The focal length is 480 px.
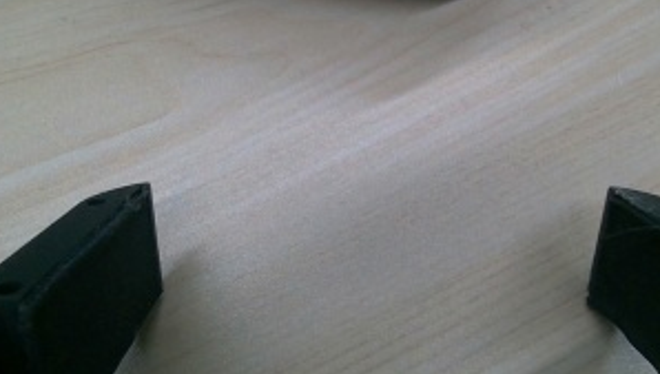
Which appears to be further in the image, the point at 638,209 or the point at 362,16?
the point at 362,16

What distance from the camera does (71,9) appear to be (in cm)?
13.8

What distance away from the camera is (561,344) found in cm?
9.6

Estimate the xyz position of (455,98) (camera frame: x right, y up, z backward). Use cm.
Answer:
(3.2, 2.3, -12.3)

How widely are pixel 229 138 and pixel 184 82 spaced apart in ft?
0.07

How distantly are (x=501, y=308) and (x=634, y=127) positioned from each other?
0.197ft

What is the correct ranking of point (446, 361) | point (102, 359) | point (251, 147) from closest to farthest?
point (102, 359) < point (446, 361) < point (251, 147)

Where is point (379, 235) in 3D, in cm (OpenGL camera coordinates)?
(1.1, -1.1, -10.6)

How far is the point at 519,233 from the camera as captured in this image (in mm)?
106

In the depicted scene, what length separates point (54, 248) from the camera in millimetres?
67

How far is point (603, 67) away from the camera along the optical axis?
12.7 cm

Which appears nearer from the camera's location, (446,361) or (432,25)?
(446,361)

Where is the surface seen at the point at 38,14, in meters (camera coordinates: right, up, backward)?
(-0.084, 0.050, -0.138)

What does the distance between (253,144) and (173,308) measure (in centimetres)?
4.2

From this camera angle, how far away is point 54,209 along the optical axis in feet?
0.36

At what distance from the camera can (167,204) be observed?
0.361 ft

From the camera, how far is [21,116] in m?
0.12

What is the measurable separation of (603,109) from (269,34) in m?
0.09

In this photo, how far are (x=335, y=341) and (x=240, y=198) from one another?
0.04m

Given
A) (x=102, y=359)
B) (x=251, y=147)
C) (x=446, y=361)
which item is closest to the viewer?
(x=102, y=359)

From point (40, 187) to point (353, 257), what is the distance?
0.07m

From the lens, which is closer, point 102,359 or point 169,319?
point 102,359

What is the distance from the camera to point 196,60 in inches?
5.09
